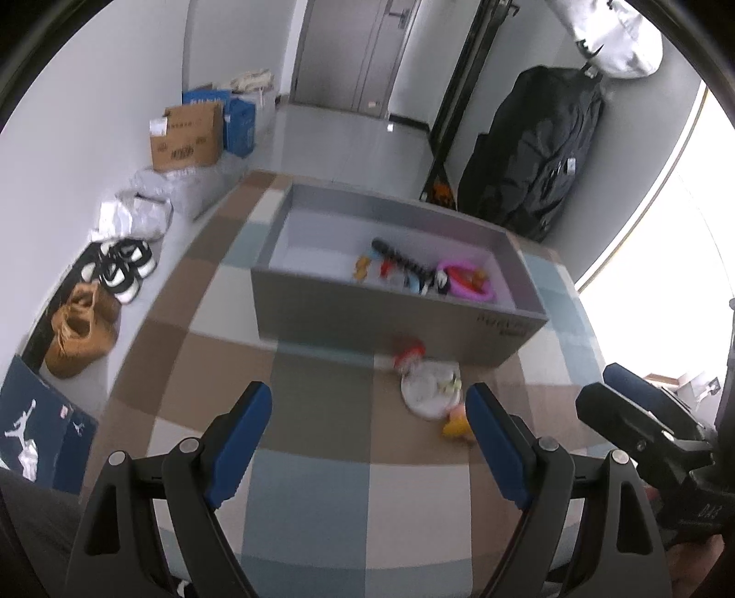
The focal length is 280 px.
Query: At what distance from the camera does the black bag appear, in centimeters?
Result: 37.2 centimetres
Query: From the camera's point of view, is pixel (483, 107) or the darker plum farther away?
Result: Not in view
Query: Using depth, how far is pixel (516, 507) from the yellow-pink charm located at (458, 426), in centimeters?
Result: 7.7 centimetres
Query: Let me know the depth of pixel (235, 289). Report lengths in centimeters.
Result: 18.9 centimetres
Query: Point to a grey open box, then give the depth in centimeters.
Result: (400, 322), 15.7 centimetres
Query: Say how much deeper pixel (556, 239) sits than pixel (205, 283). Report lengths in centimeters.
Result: 28.5 centimetres
